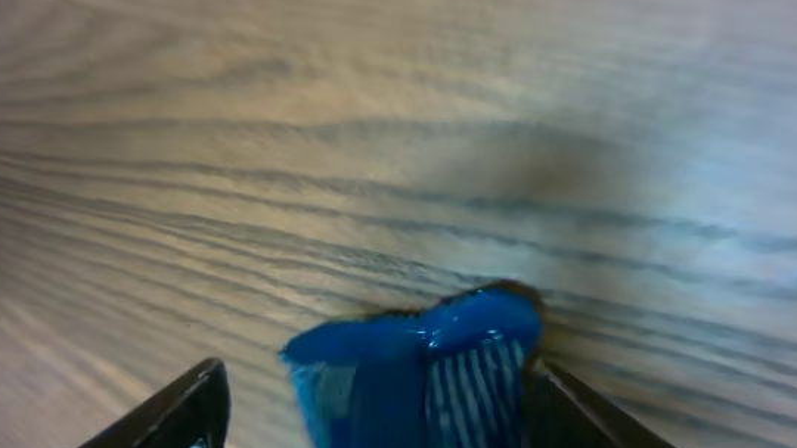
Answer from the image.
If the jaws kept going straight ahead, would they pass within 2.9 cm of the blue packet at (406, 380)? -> yep
